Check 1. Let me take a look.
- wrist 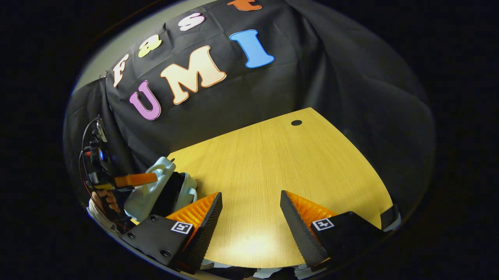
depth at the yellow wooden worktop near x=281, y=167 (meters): 0.40
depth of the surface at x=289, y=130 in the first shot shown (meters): 0.56
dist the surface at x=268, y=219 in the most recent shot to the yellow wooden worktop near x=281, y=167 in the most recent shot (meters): 0.20
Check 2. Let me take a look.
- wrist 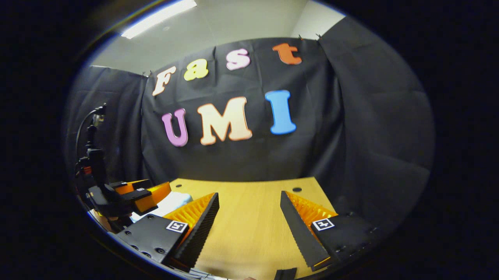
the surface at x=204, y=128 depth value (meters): 0.85
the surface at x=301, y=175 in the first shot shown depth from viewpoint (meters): 0.35
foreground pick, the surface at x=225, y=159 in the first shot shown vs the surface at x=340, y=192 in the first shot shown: surface at x=340, y=192 in the first shot shown
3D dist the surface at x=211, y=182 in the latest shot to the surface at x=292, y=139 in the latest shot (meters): 0.68
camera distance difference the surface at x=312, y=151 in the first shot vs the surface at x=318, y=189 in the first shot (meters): 0.12
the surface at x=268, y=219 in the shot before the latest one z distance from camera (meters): 0.26
